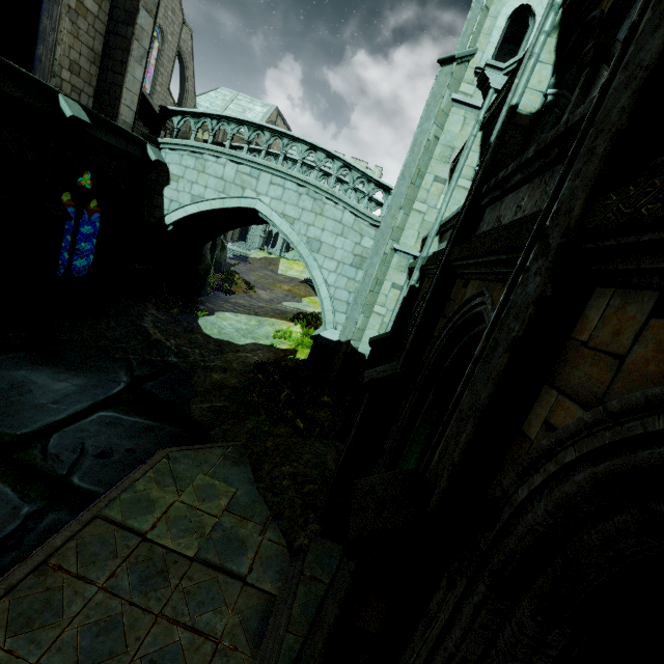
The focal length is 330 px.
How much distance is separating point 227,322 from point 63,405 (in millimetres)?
9080

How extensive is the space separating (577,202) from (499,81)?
7.45 meters

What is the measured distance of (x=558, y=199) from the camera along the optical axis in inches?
80.9

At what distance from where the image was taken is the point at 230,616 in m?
4.30

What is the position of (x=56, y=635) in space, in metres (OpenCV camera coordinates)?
(-2.96, 3.26, 3.57)

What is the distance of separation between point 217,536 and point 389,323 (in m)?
8.04

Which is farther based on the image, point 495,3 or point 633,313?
point 495,3

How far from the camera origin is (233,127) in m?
11.8

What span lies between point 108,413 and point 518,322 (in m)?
8.60

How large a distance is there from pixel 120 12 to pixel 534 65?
14.2 m

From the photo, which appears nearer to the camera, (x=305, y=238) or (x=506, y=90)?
(x=506, y=90)

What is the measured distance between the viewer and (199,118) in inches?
469

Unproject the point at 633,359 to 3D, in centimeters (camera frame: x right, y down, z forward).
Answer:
(128, 12, 141)

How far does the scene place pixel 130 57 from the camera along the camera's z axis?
11.5 metres

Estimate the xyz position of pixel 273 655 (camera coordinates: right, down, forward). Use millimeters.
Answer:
(-694, 3827, 3932)

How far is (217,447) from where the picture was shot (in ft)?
23.9

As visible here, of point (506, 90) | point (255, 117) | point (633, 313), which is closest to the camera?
point (633, 313)

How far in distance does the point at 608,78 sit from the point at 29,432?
30.2ft

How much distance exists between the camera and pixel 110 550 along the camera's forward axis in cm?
453

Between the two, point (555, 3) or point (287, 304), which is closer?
point (555, 3)

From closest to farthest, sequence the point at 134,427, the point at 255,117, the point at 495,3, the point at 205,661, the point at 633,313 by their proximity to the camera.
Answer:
the point at 633,313, the point at 205,661, the point at 134,427, the point at 495,3, the point at 255,117

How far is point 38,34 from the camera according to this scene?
10.0 metres

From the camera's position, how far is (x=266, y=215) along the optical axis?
39.1 ft
